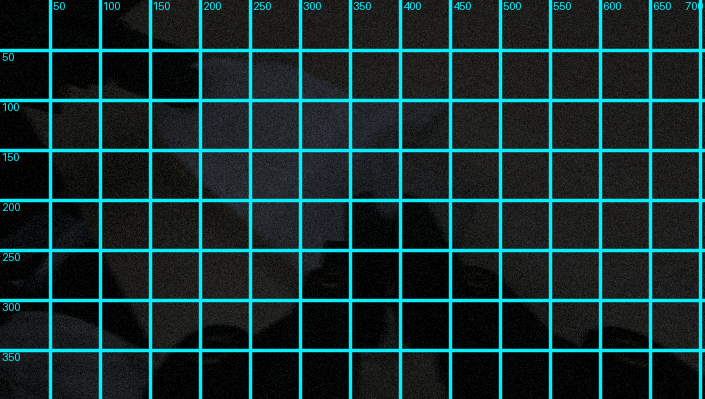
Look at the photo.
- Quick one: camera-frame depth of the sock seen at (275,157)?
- 17.4 centimeters.
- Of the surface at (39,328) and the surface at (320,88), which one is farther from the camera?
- The surface at (39,328).
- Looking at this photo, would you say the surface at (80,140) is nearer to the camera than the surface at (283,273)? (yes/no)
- No.
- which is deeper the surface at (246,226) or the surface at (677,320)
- The surface at (246,226).
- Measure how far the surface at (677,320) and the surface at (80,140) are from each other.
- 39.8 centimeters.
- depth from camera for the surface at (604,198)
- 15.7 centimeters.
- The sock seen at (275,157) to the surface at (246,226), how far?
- 5.3 centimeters.
